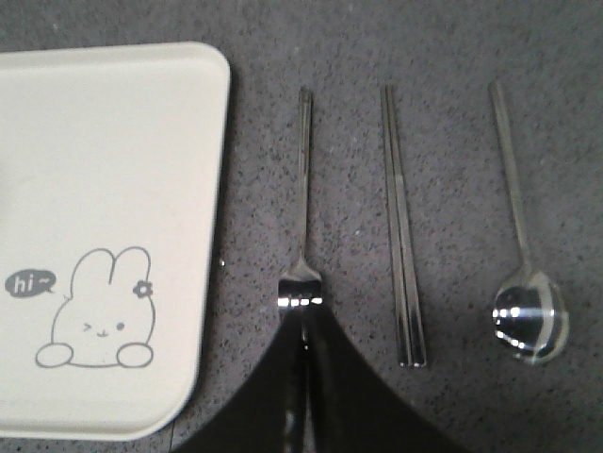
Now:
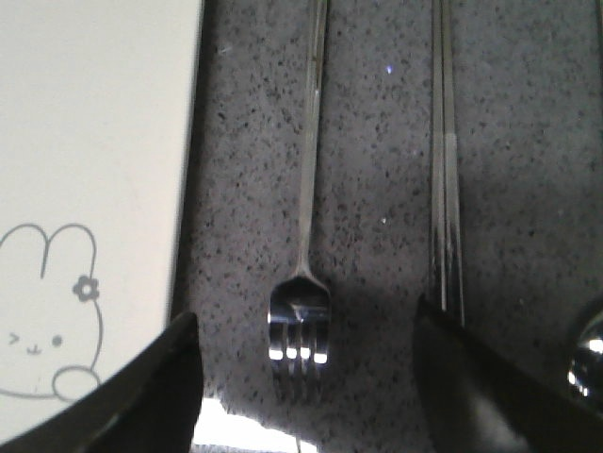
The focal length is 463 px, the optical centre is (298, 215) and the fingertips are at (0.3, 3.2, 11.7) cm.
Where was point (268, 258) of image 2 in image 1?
[276, 262]
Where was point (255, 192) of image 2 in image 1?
[265, 219]
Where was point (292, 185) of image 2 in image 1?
[291, 214]
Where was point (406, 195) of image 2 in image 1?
[372, 216]
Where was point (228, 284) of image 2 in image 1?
[247, 281]
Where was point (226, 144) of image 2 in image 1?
[244, 190]
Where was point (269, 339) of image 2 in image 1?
[279, 315]
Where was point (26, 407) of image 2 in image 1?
[96, 373]
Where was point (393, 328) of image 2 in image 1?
[368, 303]
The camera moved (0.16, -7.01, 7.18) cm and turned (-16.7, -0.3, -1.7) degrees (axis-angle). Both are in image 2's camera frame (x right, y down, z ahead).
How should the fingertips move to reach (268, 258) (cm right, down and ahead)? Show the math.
In image 1: (276, 262)
Lens distortion: small
Corrected for the turn = (276, 262) rotated by (16.7, 0.3, 1.7) degrees = (279, 125)
Parallax in y = 125 - 258 = -133 px
Pixels from centre = 125 - 215 = -90 px
Depth = (focal length * move down - pixels from centre * move ahead) / parallax = (463 * (-7.01) - (-90) * 7.18) / (-133) = (-3245.63 - (-646.2)) / (-133) = -2599.43 / (-133) = 19.5 cm
Right of the camera = (x - centre x) * depth / focal length = (268 - 298) * 19.5 / 463 = -1.3 cm
Down from the camera = (y - centre y) * depth / focal length = (258 - 215) * 19.5 / 463 = 1.8 cm
From the fingertips = (right, down, depth) - fingertips = (-1.3, 1.8, 19.5) - (0.3, 3.2, 11.7) = (-1.6, -1.4, 7.8) cm
Between the fingers? no
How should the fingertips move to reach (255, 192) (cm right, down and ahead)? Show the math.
In image 1: (265, 219)
Lens distortion: small
Corrected for the turn = (265, 219) rotated by (16.7, 0.3, 1.7) degrees = (268, 79)
Parallax in y = 79 - 192 = -113 px
Pixels from centre = 79 - 215 = -136 px
Depth = (focal length * move down - pixels from centre * move ahead) / parallax = (463 * (-7.01) - (-136) * 7.18) / (-113) = (-3245.63 - (-976.48)) / (-113) = -2269.15 / (-113) = 20.1 cm
Right of the camera = (x - centre x) * depth / focal length = (255 - 298) * 20.1 / 463 = -1.9 cm
Down from the camera = (y - centre y) * depth / focal length = (192 - 215) * 20.1 / 463 = -1.0 cm
From the fingertips = (right, down, depth) - fingertips = (-1.9, -1.0, 20.1) - (0.3, 3.2, 11.7) = (-2.2, -4.2, 8.4) cm
Between the fingers? no
